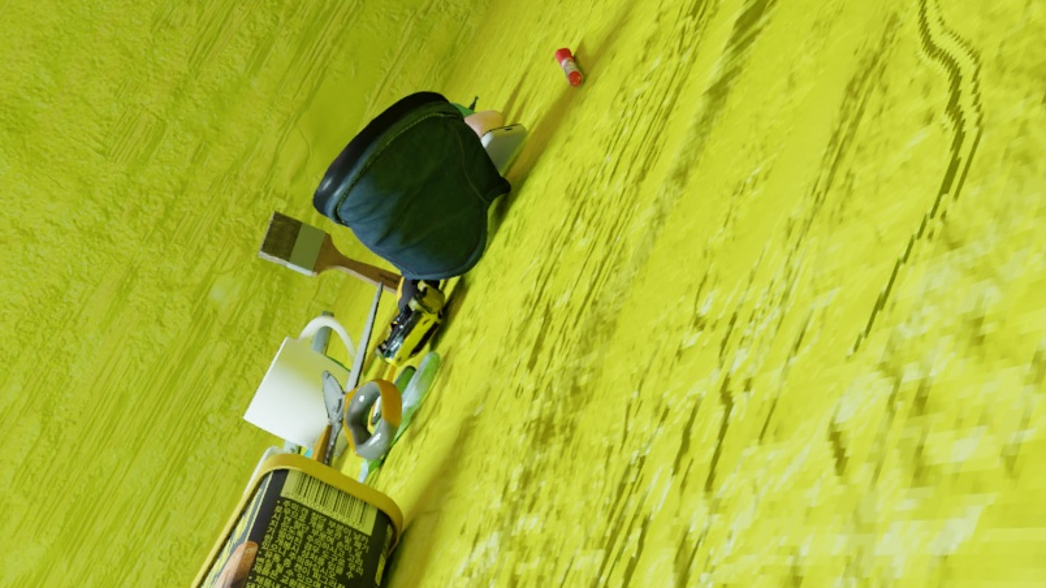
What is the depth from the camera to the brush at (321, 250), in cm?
95.6
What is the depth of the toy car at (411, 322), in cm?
82.7
